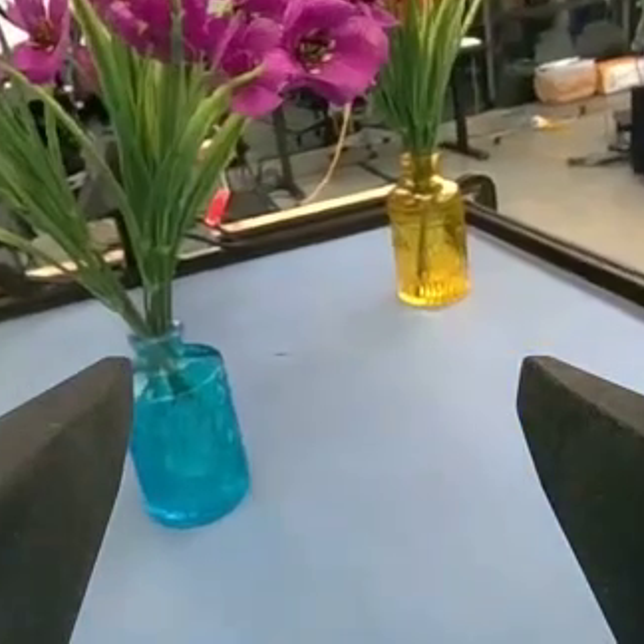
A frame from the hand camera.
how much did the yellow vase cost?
can't tell the price of the yellow vase from a photo.

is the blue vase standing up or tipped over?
standing upright

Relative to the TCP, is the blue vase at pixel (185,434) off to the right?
no

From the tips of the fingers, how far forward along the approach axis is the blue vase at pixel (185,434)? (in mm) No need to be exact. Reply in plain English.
Projected onto the approach axis, the distance from the fingertips to the blue vase at pixel (185,434) comes to 195 millimetres.

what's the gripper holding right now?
nothing, its jaws are open

